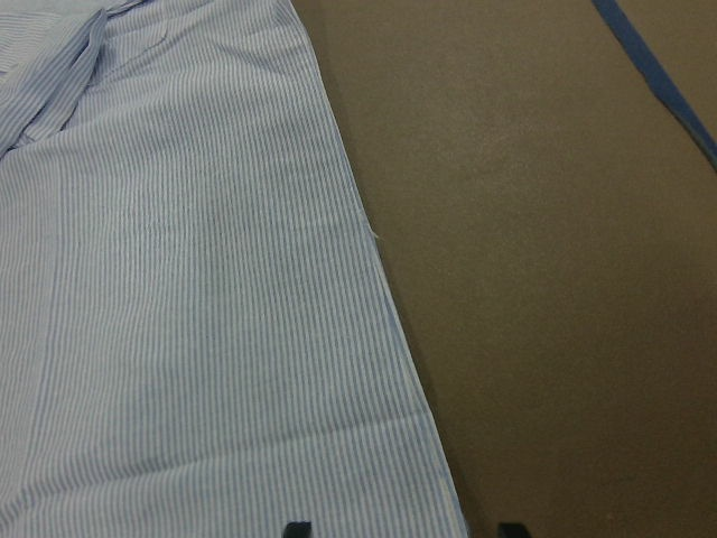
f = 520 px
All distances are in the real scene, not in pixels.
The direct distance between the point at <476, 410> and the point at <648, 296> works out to seven centimetres.
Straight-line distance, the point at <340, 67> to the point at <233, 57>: six centimetres.
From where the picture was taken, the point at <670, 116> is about twenty-two centimetres away.
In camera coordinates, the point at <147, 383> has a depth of twenty-one centimetres.
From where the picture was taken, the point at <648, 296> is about nineteen centimetres away.
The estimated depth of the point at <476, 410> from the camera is eighteen centimetres.
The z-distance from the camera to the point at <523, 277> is twenty centimetres.
